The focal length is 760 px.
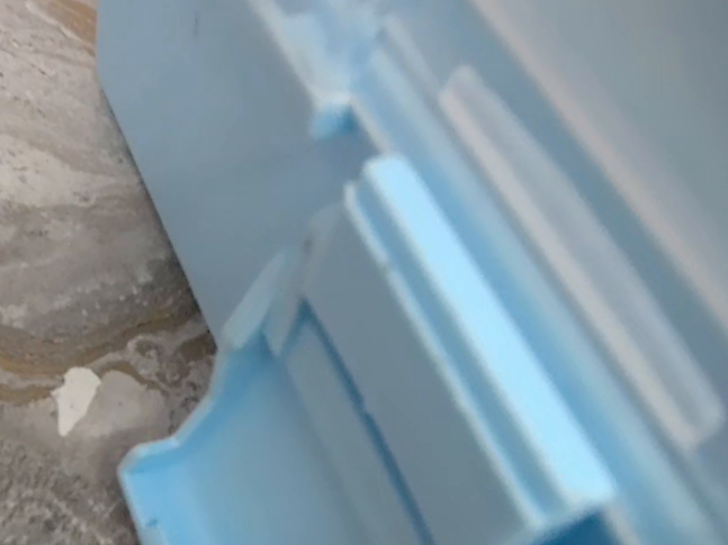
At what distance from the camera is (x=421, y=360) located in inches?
2.57

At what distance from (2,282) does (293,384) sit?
0.074m

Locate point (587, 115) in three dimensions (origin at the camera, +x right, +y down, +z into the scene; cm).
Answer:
(1.7, -1.1, 6.9)

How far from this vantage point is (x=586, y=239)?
0.066 m

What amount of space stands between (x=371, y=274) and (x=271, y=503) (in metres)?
0.041

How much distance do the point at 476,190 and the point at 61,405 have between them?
0.085 m

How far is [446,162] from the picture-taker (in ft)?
0.239

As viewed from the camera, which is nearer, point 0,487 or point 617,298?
point 617,298

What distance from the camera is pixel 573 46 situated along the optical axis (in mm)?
71

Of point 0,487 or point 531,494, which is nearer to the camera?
point 531,494

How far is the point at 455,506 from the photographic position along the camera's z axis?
64 mm

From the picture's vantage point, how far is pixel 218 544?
10.2cm

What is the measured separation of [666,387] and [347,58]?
0.041 meters

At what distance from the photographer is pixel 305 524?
9.1cm

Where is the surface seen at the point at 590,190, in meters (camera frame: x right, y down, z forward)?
(0.017, -0.005, 0.067)

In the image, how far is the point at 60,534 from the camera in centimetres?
11.0

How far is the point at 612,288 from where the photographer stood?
6.4cm

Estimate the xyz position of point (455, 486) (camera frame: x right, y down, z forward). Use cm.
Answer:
(0.7, 1.7, 6.4)
